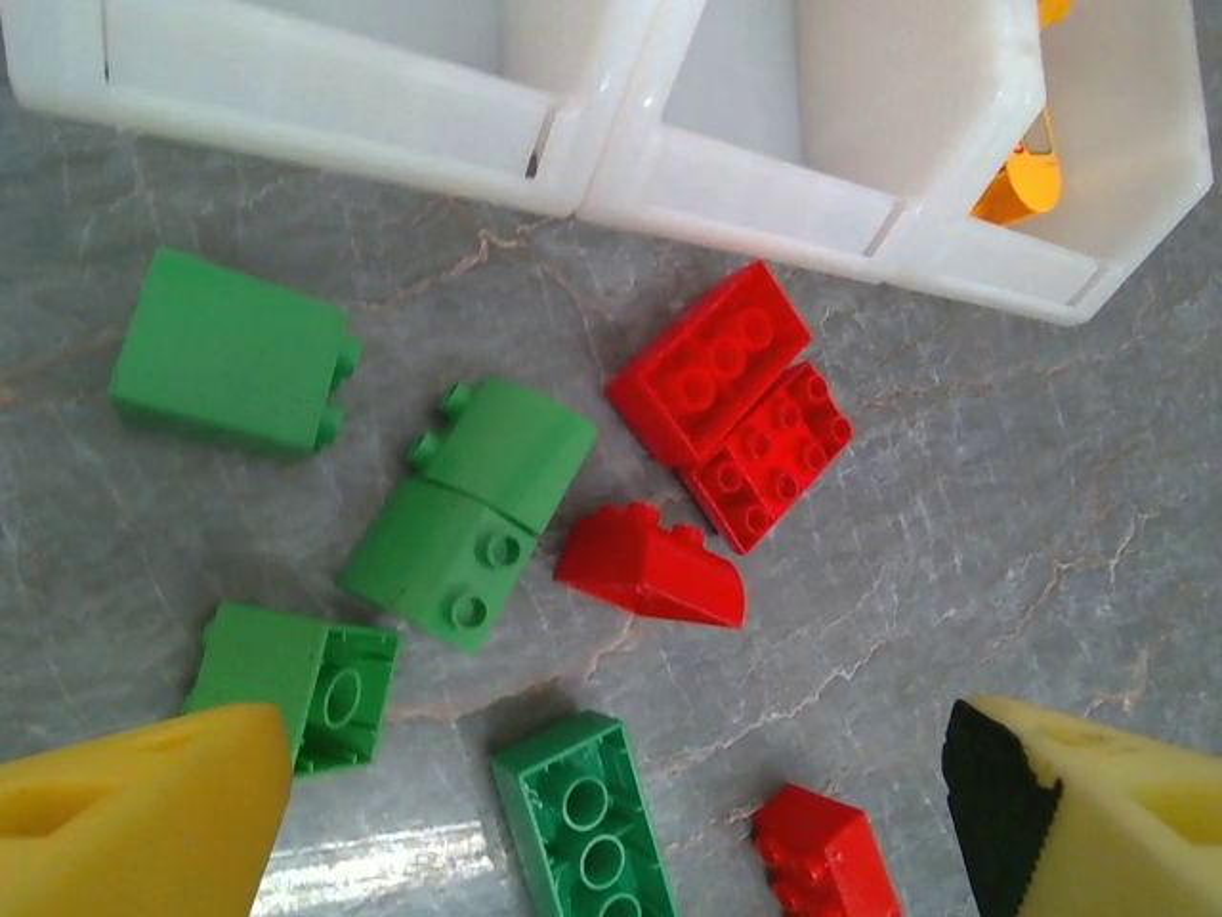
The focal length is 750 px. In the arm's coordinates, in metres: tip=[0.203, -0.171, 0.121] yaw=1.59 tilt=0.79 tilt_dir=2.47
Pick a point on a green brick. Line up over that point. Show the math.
Green brick: at (312, 667)
Where the gripper would land: (389, 655)
Gap right in the picture: about -0.021 m
Gap up in the picture: about 0.001 m
Picture right, in the arm's axes = (cos(yaw), sin(yaw)) = (cos(1.59), sin(1.59)) = (-0.019, 1.000)
Picture up, in the arm's axes = (-sin(yaw), cos(yaw)) = (-1.000, -0.019)
Move = gap right * picture right + gap up * picture up = -0.021 * (-0.019, 1.000) + 0.001 * (-1.000, -0.019) = (-0.001, -0.021) m
New position = tip + move = (0.203, -0.171) + (-0.001, -0.021) = (0.202, -0.192) m
Length of the move = sqrt((-0.001)^2 + (-0.021)^2) = 0.021 m
Lined up already (within 0.02 m)? 0.021 >= 0.02, so no
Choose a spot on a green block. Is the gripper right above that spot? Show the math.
Green block: at (569, 784)
Where the gripper would land: (389, 655)
Gap right in the picture: about 0.042 m
Gap up in the picture: about -0.034 m
Picture right, in the arm's axes = (cos(yaw), sin(yaw)) = (cos(1.59), sin(1.59)) = (-0.019, 1.000)
Picture up, in the arm's axes = (-sin(yaw), cos(yaw)) = (-1.000, -0.019)
Move = gap right * picture right + gap up * picture up = 0.042 * (-0.019, 1.000) + (-0.034) * (-1.000, -0.019) = (0.033, 0.043) m
New position = tip + move = (0.203, -0.171) + (0.033, 0.043) = (0.236, -0.128) m
Length of the move = sqrt(0.033^2 + 0.043^2) = 0.054 m
Lined up (within 0.02 m)? 0.054 >= 0.02, so no
